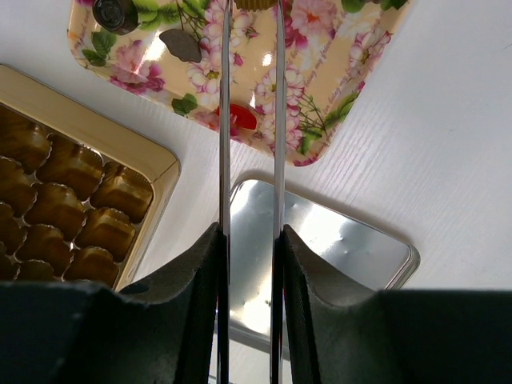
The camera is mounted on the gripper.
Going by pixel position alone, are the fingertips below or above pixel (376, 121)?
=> In the camera image, the fingertips are below pixel (376, 121).
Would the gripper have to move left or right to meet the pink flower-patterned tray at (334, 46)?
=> Right, no doubt.
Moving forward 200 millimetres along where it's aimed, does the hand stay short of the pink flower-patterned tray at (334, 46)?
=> No
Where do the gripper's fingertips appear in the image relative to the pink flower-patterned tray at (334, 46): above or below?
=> In the image, the gripper's fingertips are below the pink flower-patterned tray at (334, 46).
